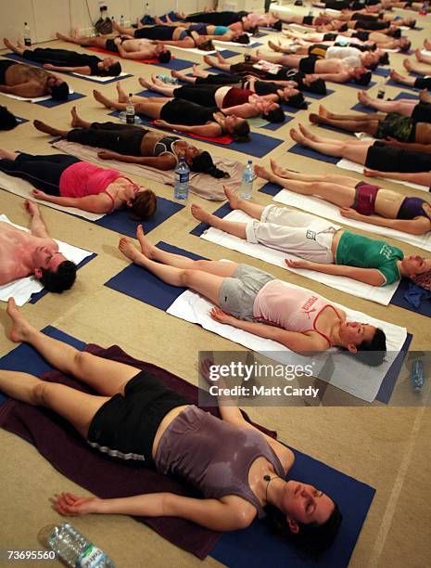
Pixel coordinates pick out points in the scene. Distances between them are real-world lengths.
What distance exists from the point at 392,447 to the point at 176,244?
1.86 meters

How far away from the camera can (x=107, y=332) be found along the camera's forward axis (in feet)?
8.42

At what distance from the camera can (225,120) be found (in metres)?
4.82

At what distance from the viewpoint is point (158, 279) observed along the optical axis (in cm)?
299

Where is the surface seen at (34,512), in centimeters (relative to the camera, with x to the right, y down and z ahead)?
(-68, 86, 179)

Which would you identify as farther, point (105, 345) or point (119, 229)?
point (119, 229)

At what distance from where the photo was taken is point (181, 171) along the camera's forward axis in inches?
144

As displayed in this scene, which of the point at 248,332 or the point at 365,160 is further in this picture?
the point at 365,160

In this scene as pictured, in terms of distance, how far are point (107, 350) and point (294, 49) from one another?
7.37 meters

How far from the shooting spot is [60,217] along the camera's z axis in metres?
3.41

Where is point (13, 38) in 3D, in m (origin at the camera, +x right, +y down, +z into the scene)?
(-2.70, -3.27, 6.36)

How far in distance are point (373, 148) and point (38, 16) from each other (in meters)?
5.05

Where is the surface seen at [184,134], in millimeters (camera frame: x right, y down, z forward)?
(-313, -1532, 4871)

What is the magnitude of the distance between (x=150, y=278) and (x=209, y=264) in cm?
39

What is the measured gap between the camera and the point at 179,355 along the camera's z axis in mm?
2504

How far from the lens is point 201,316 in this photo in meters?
2.73

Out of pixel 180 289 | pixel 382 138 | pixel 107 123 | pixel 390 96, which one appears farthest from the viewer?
pixel 390 96

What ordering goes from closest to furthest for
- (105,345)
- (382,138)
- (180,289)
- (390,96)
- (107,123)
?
(105,345) → (180,289) → (107,123) → (382,138) → (390,96)

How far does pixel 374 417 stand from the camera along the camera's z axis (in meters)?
2.36

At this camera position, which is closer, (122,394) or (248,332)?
(122,394)

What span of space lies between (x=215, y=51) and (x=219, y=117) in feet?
10.7

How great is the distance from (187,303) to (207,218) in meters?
0.88

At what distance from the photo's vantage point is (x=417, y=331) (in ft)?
9.45
